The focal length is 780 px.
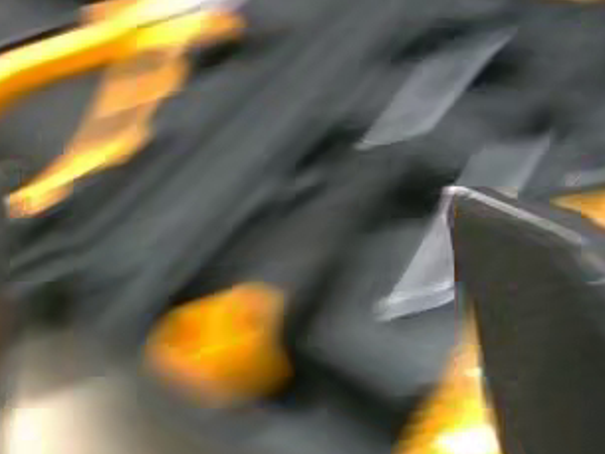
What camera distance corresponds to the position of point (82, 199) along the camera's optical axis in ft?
0.592

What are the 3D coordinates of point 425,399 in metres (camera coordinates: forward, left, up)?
(0.156, -0.024, -0.034)

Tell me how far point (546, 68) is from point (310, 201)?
94 mm

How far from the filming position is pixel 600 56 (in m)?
0.244

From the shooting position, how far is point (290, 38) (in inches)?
9.00

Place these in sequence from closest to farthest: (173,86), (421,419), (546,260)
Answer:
(546,260)
(421,419)
(173,86)

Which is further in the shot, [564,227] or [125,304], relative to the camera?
[125,304]

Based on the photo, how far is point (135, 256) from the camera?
165mm

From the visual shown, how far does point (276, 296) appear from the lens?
0.542ft

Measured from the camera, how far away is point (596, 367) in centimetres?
7.1

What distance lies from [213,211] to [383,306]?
0.140ft

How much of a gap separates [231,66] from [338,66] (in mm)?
29

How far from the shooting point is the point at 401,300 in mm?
174

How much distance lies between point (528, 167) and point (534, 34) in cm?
5.7

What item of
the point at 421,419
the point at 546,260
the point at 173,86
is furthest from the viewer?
the point at 173,86

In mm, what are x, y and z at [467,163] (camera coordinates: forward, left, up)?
(207, -41, 16)

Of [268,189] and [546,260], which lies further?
[268,189]

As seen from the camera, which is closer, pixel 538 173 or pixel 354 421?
pixel 354 421

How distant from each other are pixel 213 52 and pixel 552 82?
0.097 metres

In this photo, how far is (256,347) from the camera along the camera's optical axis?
0.157 metres

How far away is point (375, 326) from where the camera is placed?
0.550 feet

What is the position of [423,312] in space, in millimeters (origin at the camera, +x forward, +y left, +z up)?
(172, -25, -18)

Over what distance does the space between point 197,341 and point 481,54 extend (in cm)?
13.3
